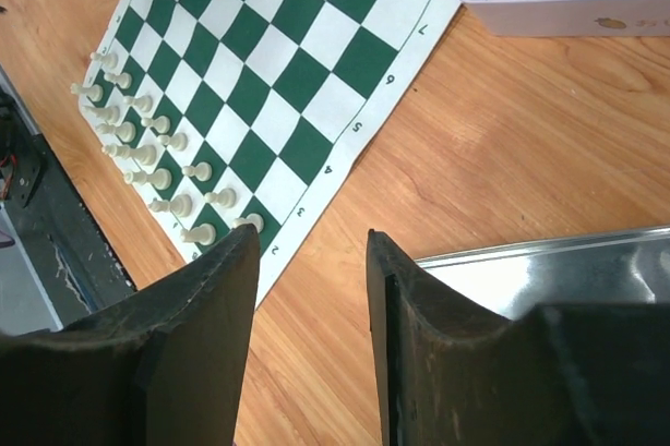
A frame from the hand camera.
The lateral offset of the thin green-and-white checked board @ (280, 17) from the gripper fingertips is thirty-two millimetres left.
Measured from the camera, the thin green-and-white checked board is three hundred fifty-six millimetres away.
